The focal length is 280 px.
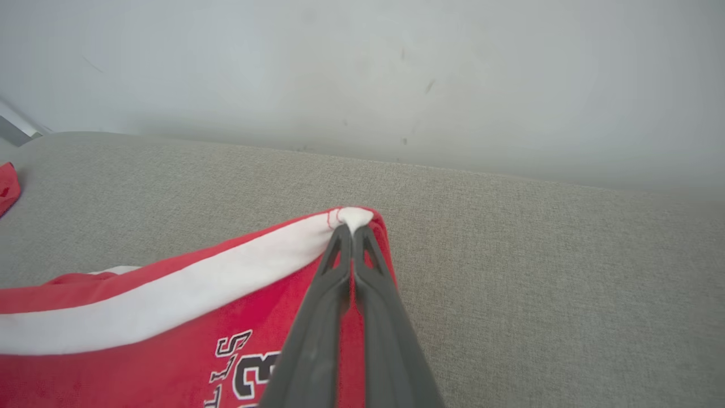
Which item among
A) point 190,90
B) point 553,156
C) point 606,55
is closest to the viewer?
point 606,55

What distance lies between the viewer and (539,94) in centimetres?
29.4

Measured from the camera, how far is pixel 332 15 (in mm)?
290

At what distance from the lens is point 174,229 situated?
0.785 ft

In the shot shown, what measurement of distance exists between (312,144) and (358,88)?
150 millimetres

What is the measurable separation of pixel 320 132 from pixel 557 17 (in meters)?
0.318

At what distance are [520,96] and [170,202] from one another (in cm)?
37.6

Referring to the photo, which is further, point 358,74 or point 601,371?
point 358,74

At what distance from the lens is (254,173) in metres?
0.278

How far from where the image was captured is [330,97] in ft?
1.248

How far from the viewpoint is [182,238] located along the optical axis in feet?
0.761

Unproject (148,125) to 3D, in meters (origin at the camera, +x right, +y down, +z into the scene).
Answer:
(-0.443, -0.158, 0.568)

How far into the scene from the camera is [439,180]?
0.249 metres

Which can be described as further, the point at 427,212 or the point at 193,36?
the point at 193,36

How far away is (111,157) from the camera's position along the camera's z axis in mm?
321

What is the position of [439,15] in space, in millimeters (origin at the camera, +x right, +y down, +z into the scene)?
(74, -177, 262)

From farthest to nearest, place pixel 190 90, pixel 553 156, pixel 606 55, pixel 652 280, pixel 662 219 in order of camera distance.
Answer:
pixel 190 90, pixel 553 156, pixel 606 55, pixel 662 219, pixel 652 280

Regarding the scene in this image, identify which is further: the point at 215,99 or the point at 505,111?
the point at 215,99

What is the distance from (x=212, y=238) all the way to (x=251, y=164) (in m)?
0.091

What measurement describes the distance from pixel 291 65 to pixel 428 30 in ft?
0.574

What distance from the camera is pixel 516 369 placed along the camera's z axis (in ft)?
0.508

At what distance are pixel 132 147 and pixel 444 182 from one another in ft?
1.197

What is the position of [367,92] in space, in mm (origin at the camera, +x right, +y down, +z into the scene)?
(8, -139, 356)
